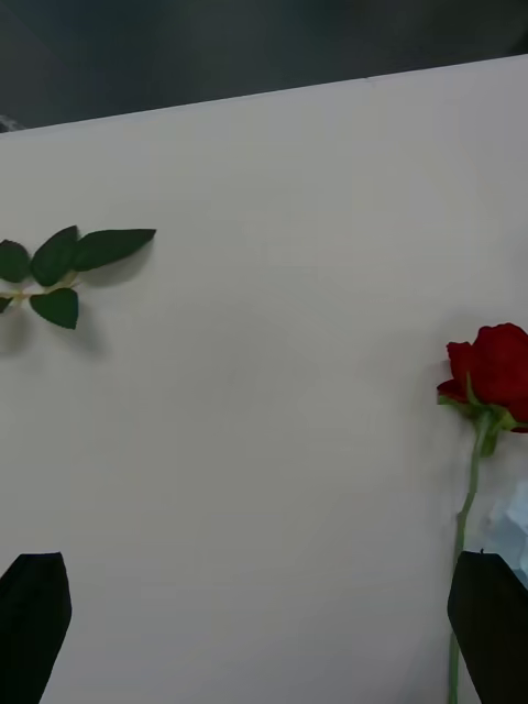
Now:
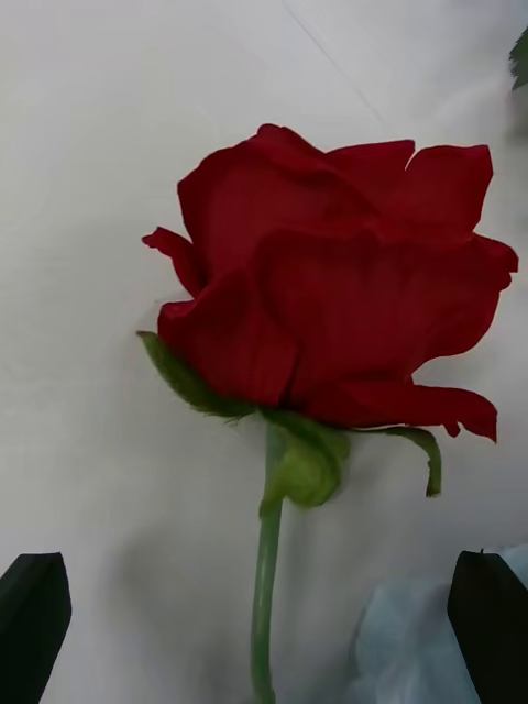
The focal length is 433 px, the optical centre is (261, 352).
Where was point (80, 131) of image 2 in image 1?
[405, 292]
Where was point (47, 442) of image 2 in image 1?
[382, 404]
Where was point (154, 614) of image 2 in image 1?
[414, 481]
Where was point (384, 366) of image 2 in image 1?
out of view
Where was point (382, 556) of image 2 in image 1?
[503, 489]
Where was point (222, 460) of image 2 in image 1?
[445, 432]
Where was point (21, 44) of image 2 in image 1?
[387, 255]
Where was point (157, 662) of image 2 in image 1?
[413, 499]
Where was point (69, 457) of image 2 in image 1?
[390, 412]
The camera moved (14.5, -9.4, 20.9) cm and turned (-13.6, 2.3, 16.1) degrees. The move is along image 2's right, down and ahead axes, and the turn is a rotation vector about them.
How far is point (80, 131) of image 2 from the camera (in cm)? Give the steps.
Same point in image 1: (405, 292)
Lens distortion: small
Corrected for the turn = (405, 292) rotated by (13.6, -2.3, -16.1) degrees = (358, 145)
Disparity in x = 358 - 80 = 278 px
Pixels from centre = 358 - 261 = 97 px
Depth = (focal length · move right - pixels from centre · move ahead) / disparity = (433 · 14.5 - 97 · 20.9) / 278 = (6278.5 - 2027.3) / 278 = 4251.2 / 278 = 15.3 cm
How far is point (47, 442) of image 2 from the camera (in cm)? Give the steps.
Same point in image 1: (382, 404)
Lens distortion: small
Corrected for the turn = (382, 404) rotated by (13.6, -2.3, -16.1) degrees = (360, 269)
Disparity in x = 360 - 47 = 313 px
Pixels from centre = 360 - 261 = 99 px
Depth = (focal length · move right - pixels from centre · move ahead) / disparity = (433 · 14.5 - 99 · 20.9) / 313 = (6278.5 - 2069.1) / 313 = 4209.4 / 313 = 13.4 cm
